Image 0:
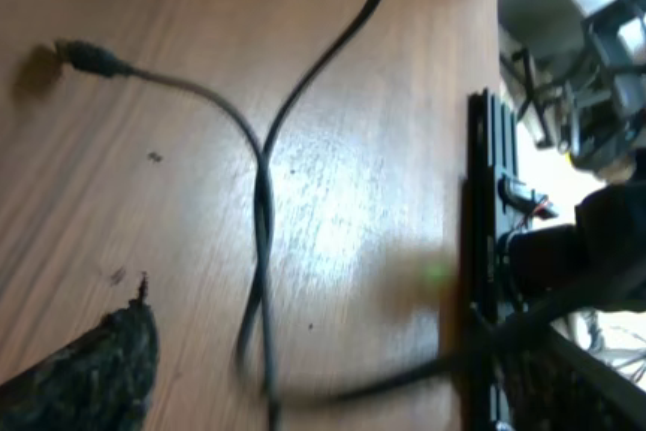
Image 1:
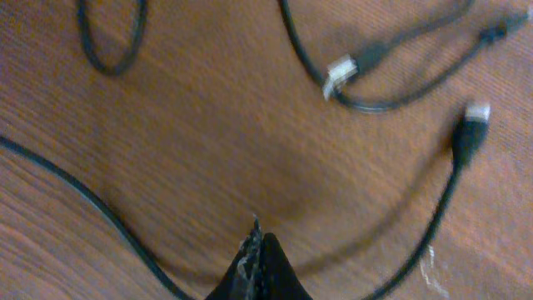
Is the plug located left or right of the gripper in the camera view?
right
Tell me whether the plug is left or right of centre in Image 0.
left
